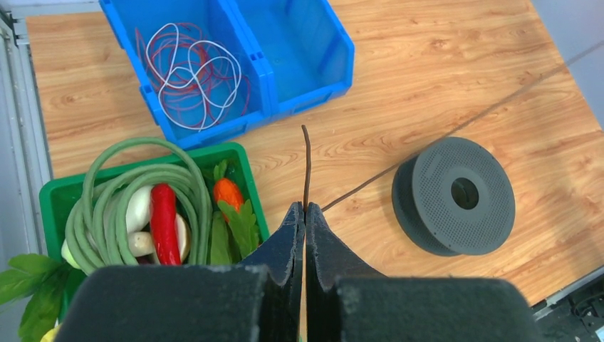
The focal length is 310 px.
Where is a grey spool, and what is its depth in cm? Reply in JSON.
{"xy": [454, 204], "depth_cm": 49.3}
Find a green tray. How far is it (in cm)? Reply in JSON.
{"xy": [61, 190], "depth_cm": 36.8}
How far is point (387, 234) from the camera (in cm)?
52.1
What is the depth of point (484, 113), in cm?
65.4
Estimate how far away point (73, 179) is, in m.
0.370
